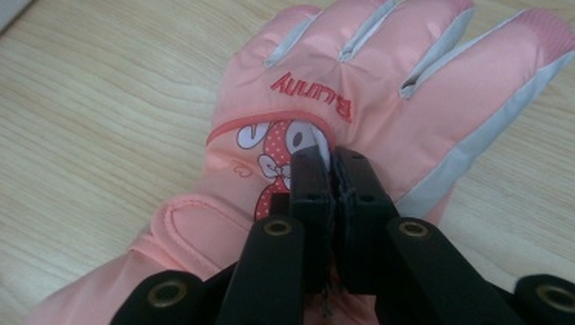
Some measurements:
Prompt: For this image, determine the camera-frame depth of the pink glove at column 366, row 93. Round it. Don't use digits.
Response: Six inches

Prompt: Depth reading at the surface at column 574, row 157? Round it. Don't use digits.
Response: Seven inches

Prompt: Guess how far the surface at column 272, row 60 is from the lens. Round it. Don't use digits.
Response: Six inches

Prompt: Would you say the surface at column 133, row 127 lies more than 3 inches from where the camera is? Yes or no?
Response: Yes

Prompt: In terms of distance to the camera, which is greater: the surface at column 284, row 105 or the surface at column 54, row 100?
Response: The surface at column 54, row 100

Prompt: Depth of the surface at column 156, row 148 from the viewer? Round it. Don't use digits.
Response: Seven inches

